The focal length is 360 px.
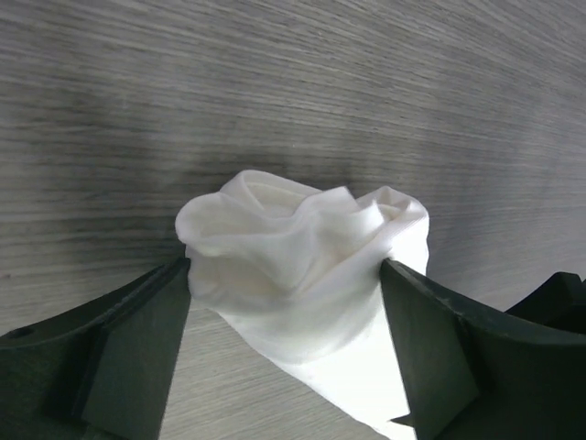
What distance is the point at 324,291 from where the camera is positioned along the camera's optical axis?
137 mm

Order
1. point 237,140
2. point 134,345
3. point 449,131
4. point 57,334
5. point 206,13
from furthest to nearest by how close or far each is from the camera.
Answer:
1. point 449,131
2. point 237,140
3. point 206,13
4. point 134,345
5. point 57,334

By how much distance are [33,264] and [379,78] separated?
0.541ft

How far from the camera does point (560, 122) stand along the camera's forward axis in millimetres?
287

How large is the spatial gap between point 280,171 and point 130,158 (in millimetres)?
63

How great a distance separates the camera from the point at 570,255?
406mm

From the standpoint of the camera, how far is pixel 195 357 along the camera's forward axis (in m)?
0.172

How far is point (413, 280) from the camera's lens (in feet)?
0.368

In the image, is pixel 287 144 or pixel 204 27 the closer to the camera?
pixel 204 27

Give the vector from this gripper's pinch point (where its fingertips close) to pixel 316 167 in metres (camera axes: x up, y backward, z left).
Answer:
(0.044, -0.023, -0.014)

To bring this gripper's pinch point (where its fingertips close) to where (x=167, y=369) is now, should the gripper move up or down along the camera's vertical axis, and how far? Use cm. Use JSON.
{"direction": "down", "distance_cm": 3.1}

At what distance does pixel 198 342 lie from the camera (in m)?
0.170

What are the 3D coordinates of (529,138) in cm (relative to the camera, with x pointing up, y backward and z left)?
(6.3, -26.9, -17.8)

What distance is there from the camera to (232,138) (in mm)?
145

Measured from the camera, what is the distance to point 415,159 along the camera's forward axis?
208mm

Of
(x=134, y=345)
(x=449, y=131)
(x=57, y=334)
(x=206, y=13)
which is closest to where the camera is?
(x=57, y=334)

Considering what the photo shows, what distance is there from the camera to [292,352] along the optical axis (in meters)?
0.142

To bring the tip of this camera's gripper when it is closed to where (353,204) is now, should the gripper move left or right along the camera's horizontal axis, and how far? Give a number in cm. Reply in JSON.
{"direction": "right", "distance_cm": 2.8}

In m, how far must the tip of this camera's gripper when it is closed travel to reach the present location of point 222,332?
0.055

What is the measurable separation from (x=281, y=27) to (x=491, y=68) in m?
0.148

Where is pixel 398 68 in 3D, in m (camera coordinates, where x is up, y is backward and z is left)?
(0.077, -0.179, -0.052)

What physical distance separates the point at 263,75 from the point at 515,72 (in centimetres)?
18.5

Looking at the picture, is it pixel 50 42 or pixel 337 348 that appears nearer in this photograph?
pixel 50 42

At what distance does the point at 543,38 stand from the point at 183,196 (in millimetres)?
254

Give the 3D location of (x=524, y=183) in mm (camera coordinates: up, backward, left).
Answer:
(31, -289, -187)

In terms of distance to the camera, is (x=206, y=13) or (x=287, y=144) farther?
(x=287, y=144)
